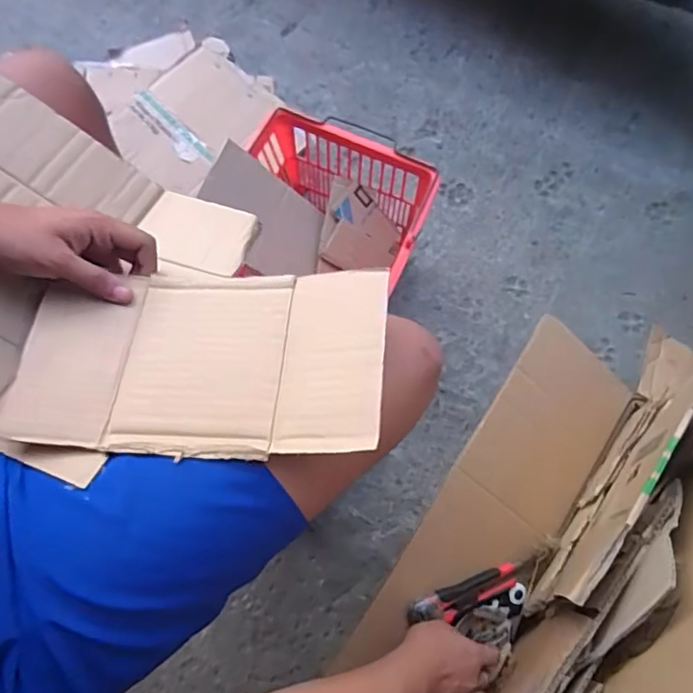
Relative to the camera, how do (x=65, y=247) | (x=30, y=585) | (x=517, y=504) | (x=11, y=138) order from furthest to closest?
1. (x=517, y=504)
2. (x=11, y=138)
3. (x=65, y=247)
4. (x=30, y=585)

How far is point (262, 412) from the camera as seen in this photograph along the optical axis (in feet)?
1.323

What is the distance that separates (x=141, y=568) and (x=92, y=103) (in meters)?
0.474

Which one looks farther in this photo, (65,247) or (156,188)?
(156,188)

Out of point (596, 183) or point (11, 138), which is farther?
point (596, 183)

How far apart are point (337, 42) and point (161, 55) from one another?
0.359 metres

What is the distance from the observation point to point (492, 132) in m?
1.102

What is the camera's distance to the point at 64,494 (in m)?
0.391

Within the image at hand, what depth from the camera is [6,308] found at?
18.54 inches

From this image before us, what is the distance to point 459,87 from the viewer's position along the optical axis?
113.5 cm

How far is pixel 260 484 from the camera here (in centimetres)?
39.7

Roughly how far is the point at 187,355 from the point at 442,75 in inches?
37.42

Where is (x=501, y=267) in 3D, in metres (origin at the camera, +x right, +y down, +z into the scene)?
(0.296, -0.148, 1.028)

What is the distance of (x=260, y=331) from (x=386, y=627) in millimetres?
365

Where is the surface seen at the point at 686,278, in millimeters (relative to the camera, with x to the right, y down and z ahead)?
(632, -124, 990)

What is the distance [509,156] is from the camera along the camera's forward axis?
108.9cm

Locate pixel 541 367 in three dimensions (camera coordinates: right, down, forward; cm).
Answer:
(24.7, 2.8, 67.2)

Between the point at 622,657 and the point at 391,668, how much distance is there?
0.657ft

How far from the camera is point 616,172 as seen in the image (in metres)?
1.073

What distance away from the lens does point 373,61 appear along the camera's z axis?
1.150 meters

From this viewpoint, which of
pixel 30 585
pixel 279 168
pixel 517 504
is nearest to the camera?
pixel 30 585

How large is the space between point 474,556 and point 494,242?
62.3 cm

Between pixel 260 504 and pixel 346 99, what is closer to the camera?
pixel 260 504
